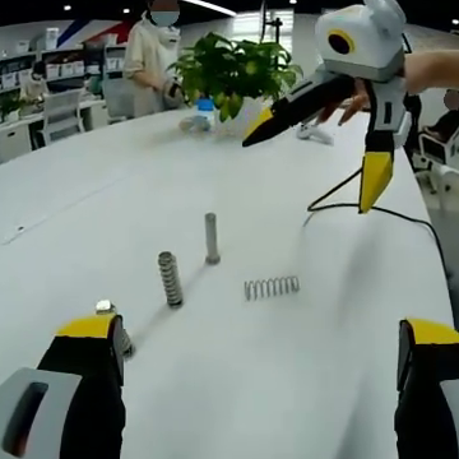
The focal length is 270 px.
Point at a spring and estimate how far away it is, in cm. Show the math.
Pixel: (256, 288)
Edge pixels: (244, 291), (299, 285)
Size in the image = sqrt((299 - 244)^2 + (291 - 285)^2) = 55 px
Actual size ≈ 5.5 cm
Distance from the camera = focal length * actual size / size in the image = 270 * 5.5 / 55 = 27.0 cm
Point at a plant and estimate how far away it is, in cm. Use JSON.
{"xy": [223, 70], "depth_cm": 68.0}
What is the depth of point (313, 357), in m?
0.18
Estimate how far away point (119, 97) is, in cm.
207.9
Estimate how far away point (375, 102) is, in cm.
21.6
